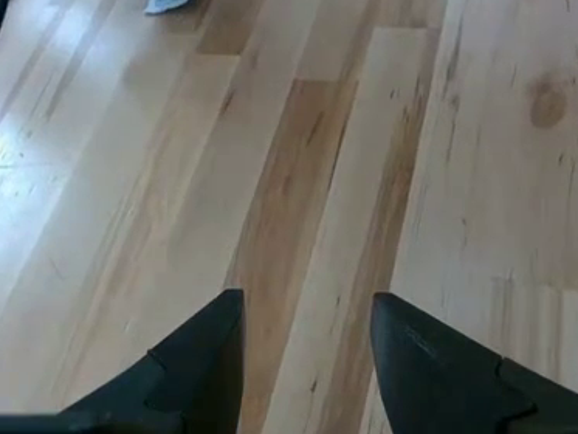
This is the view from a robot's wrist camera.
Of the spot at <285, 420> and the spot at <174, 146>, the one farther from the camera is the spot at <174, 146>.
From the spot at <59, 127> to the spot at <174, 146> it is 9.9 cm.
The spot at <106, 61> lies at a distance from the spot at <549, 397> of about 39.7 cm.
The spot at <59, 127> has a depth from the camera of 36.4 cm.
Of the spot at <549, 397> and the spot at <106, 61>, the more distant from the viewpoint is the spot at <106, 61>.
